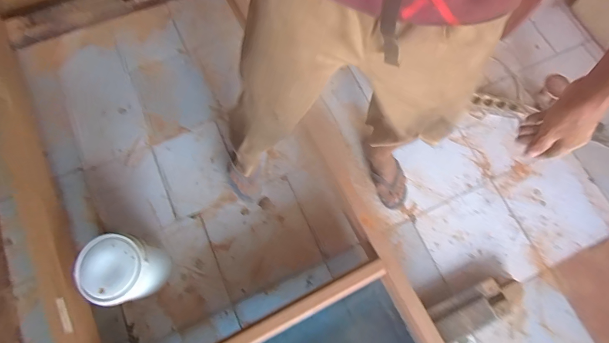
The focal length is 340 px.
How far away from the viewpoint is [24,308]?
103.2cm

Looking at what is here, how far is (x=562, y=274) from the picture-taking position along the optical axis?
1.078 meters

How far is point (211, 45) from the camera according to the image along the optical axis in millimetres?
1339

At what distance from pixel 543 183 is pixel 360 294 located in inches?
29.67

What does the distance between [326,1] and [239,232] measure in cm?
83.0

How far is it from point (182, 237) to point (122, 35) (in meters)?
0.845

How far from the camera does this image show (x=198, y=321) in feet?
3.398

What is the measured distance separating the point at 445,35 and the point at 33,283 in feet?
4.320

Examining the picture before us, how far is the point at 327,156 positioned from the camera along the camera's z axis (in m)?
1.214

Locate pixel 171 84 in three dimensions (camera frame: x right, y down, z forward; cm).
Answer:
(-50.3, -32.8, 127.3)

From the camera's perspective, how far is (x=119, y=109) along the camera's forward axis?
1.249 meters

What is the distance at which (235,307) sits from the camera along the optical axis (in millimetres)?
1055

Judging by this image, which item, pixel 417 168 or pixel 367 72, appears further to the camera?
pixel 417 168

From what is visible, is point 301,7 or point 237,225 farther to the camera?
point 237,225

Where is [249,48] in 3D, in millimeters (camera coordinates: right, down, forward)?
(-82, -181, 497)

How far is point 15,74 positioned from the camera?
1.141 metres

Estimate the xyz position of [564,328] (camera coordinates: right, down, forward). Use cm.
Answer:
(79.8, 48.2, 103.4)

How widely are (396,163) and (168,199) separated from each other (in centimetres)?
77.0

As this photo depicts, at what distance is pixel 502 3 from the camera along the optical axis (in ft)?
1.499

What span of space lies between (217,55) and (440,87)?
3.283ft

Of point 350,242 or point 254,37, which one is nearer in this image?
point 254,37

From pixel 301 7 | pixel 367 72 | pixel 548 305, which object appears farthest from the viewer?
pixel 548 305

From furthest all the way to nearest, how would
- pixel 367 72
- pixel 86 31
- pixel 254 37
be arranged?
1. pixel 86 31
2. pixel 367 72
3. pixel 254 37
